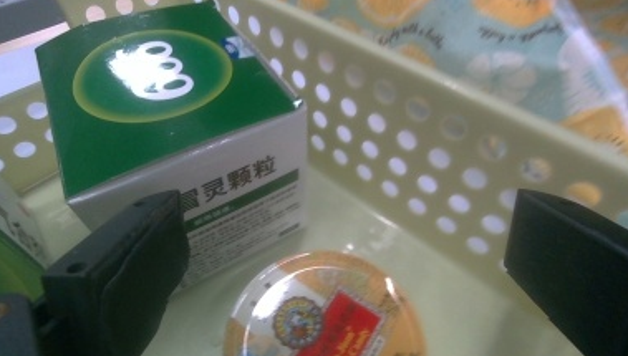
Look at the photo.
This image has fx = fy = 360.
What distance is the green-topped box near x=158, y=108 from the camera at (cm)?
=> ~11.6 centimeters
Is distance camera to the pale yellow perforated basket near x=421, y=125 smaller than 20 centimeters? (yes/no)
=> yes
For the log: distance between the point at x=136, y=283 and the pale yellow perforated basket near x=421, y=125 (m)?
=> ~0.110 meters
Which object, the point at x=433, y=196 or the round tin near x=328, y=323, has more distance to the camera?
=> the point at x=433, y=196
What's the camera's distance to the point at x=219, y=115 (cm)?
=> ~11.5 centimeters
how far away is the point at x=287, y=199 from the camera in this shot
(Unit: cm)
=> ~15.1 centimeters
